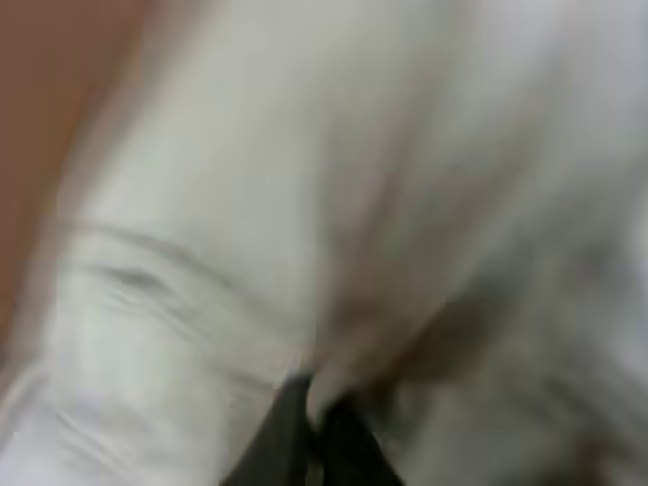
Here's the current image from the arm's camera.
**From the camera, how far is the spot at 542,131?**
143 mm

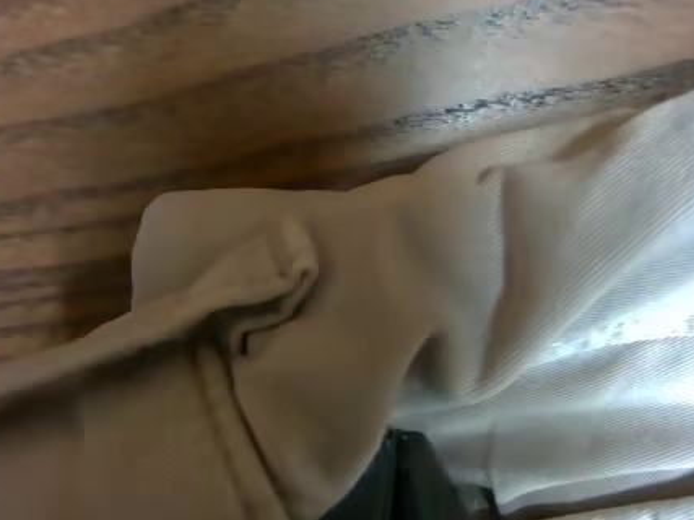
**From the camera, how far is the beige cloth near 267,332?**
95 mm

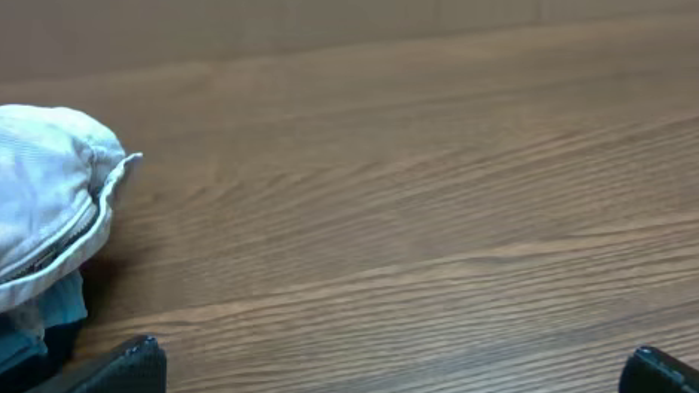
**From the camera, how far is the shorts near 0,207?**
202 mm

